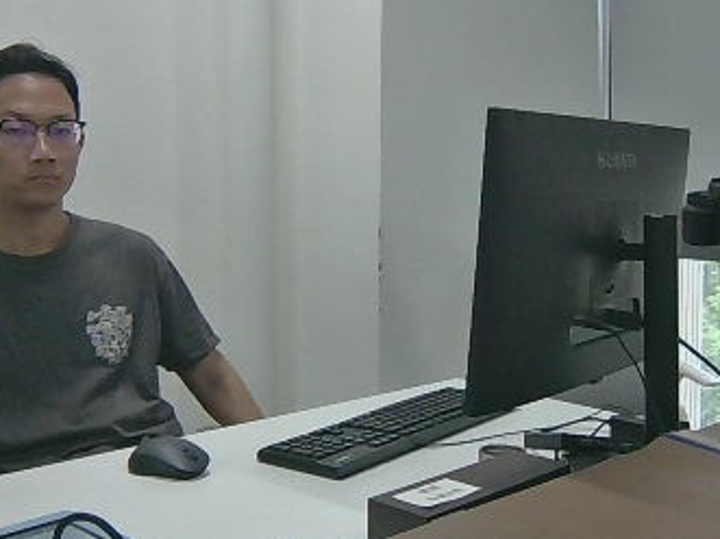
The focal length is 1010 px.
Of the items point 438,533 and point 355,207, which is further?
point 355,207

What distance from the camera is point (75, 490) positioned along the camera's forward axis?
1.228 m

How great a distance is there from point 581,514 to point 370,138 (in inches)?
65.12

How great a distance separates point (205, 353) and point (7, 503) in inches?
27.03

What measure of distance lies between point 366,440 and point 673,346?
43.6 centimetres

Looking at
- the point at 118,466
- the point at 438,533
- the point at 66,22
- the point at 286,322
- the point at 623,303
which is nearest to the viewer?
the point at 438,533

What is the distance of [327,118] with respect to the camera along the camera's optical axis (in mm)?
2489

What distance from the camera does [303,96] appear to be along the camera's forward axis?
2.541m

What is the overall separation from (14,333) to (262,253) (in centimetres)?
102.1

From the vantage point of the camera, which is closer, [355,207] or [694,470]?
[694,470]

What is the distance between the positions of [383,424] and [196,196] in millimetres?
1383

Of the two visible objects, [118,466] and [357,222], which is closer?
[118,466]

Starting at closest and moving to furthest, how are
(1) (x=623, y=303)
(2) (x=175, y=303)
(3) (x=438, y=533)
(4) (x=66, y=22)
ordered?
(3) (x=438, y=533) < (1) (x=623, y=303) < (2) (x=175, y=303) < (4) (x=66, y=22)

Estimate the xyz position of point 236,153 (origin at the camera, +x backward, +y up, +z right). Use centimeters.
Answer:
(-257.6, 29.4, -31.0)

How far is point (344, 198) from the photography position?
2469 mm

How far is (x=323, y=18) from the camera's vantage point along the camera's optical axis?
247.5cm

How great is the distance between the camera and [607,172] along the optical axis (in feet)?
3.857

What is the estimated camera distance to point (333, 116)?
2477 mm

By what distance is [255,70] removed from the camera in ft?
8.385

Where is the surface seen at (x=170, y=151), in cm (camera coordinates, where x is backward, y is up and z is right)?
(-262.1, 30.3, -47.9)

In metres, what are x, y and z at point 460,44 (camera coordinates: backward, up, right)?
(-2.530, 0.572, 0.253)

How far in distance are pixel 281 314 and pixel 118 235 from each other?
2.920ft

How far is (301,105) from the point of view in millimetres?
2549
